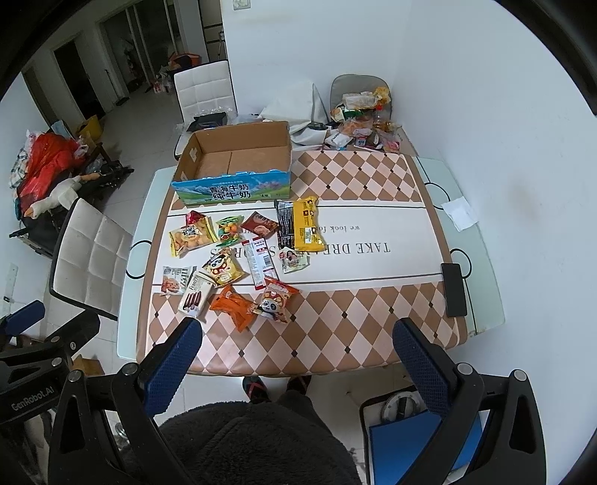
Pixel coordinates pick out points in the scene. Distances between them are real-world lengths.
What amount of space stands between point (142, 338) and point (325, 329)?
512mm

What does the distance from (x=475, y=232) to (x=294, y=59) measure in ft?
4.183

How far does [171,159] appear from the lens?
1.833m

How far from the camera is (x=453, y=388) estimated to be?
61mm

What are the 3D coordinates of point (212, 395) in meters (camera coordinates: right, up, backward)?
(-0.507, -0.841, -1.113)

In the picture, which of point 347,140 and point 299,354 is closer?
point 299,354

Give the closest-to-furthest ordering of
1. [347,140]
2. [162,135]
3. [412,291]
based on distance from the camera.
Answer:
[412,291]
[347,140]
[162,135]

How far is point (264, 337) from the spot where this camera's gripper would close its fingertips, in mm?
446

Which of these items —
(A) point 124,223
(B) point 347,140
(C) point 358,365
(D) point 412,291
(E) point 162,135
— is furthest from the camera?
(E) point 162,135

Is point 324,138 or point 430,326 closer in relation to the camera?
point 430,326

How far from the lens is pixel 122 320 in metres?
0.532

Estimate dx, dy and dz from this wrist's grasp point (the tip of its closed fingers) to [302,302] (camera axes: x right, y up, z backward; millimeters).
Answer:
(12, -87, -443)

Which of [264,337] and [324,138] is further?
[324,138]

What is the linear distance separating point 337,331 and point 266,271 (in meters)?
0.238

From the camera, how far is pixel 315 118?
127.6 cm

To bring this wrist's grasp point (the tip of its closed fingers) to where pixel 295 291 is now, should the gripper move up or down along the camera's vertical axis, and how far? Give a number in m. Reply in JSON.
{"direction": "down", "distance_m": 0.059}

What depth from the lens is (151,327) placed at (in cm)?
52.8

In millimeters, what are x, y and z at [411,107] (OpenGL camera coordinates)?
(603, 773, -924)

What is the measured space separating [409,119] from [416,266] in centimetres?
88.0

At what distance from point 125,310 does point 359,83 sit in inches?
62.97

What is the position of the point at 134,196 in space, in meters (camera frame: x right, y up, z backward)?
(-1.475, 0.518, -1.652)

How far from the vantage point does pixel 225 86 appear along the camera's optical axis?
1.217 m

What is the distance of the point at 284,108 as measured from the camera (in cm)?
118.4

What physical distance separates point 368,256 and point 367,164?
0.377 metres

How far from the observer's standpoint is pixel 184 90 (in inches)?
45.87

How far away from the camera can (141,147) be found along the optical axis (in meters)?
1.964

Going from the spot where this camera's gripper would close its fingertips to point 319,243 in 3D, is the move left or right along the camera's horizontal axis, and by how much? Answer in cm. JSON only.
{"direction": "right", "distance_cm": 5.9}
